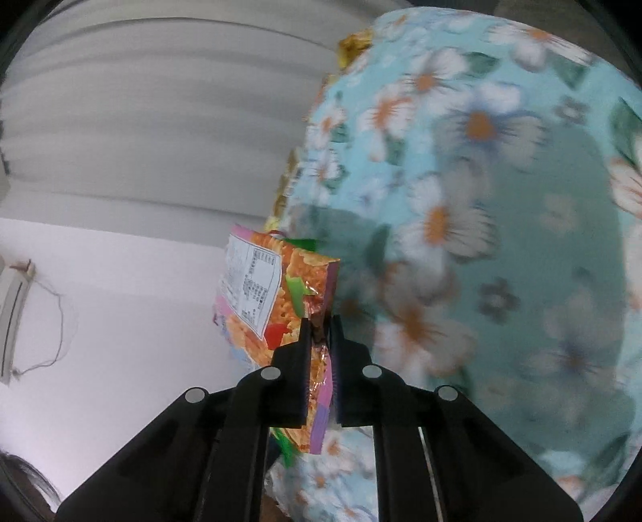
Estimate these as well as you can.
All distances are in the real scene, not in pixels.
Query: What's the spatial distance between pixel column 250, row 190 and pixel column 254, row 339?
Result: 1094 mm
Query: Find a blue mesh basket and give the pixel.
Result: not in the image
